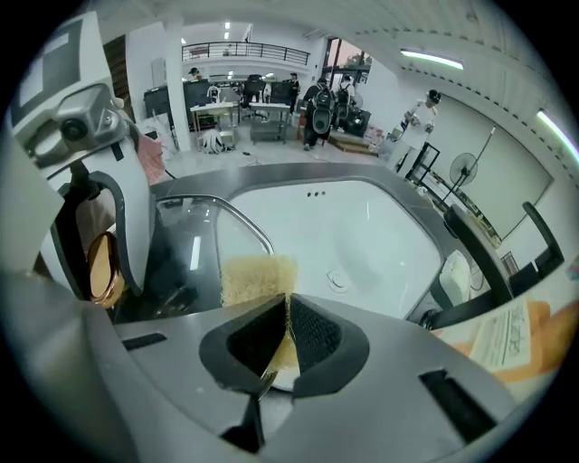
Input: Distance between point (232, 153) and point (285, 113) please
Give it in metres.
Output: 1.51 m
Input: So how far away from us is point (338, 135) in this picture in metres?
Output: 3.31 m
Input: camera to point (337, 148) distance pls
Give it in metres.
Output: 3.16 m
